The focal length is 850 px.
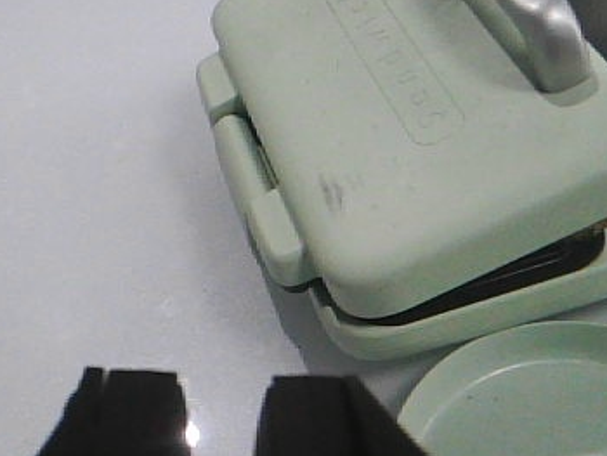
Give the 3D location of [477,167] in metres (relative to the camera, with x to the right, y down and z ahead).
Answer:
(0.079, -0.028, 0.395)

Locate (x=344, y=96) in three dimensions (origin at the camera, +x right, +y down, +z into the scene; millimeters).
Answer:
(21, -69, 450)

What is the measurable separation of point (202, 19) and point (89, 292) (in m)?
0.282

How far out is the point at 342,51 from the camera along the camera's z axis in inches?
18.51

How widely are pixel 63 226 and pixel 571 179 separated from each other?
334 millimetres

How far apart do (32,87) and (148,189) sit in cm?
16.8

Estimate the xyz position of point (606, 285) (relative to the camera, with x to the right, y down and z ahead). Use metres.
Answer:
(0.149, 0.028, 0.439)

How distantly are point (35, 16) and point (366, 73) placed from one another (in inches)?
15.84

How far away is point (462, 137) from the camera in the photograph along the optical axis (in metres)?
0.407

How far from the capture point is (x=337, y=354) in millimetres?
475

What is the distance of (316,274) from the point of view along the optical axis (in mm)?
422

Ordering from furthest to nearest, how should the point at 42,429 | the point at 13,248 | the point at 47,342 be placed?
the point at 13,248 → the point at 47,342 → the point at 42,429

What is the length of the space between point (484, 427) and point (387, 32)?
8.34 inches

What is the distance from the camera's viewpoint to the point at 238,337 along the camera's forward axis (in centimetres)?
48.9

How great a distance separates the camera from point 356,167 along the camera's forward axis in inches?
16.49

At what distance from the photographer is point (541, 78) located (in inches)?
15.86

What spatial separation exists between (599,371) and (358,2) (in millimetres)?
236

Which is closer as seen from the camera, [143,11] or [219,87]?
[219,87]

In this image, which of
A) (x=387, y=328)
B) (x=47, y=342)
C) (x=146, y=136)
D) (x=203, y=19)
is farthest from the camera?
(x=203, y=19)

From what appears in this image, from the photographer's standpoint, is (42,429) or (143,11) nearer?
(42,429)

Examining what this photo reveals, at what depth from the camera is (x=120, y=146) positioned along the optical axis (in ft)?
2.004

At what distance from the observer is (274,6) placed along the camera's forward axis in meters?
0.513

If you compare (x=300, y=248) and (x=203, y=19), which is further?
(x=203, y=19)
